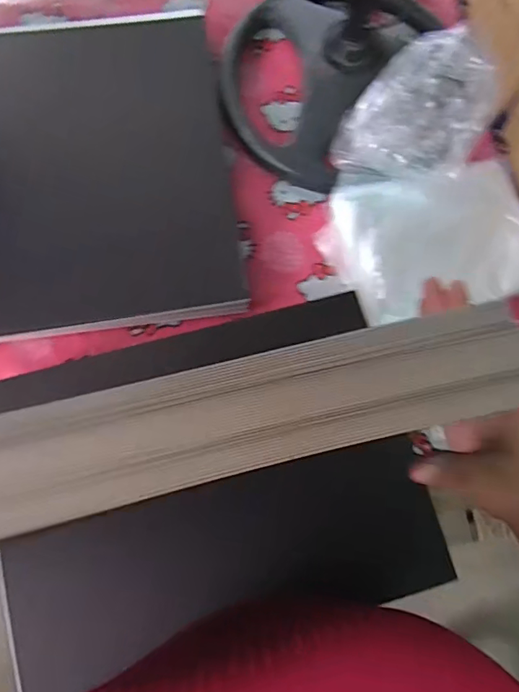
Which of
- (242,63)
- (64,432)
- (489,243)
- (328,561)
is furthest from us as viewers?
(242,63)

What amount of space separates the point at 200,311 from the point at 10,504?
497 mm

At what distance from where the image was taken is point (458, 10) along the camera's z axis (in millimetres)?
859

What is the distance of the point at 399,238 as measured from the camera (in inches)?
29.37

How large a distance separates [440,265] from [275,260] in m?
0.249

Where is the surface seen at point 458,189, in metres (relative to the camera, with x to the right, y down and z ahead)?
(0.296, -0.232, 0.729)

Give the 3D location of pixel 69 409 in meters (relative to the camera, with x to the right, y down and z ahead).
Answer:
(-0.092, 0.031, 0.237)

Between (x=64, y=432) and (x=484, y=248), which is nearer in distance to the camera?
(x=64, y=432)

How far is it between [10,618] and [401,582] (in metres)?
0.464

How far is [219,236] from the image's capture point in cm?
88.2

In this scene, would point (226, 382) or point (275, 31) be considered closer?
point (226, 382)

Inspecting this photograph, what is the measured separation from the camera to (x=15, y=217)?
2.415 ft

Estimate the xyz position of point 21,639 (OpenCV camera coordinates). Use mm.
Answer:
(-268, 332, 554)

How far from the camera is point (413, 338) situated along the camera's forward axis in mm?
257

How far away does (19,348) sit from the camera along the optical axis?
0.681 meters

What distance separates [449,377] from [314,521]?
0.470 metres

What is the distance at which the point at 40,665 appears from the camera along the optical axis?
0.557m

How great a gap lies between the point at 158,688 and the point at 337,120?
29.28 inches

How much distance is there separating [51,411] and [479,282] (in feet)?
2.142

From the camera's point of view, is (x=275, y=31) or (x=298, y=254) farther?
(x=275, y=31)

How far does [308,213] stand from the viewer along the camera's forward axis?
756mm

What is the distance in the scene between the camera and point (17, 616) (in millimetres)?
557

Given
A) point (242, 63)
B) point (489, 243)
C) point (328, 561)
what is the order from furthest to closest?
point (242, 63) > point (489, 243) > point (328, 561)
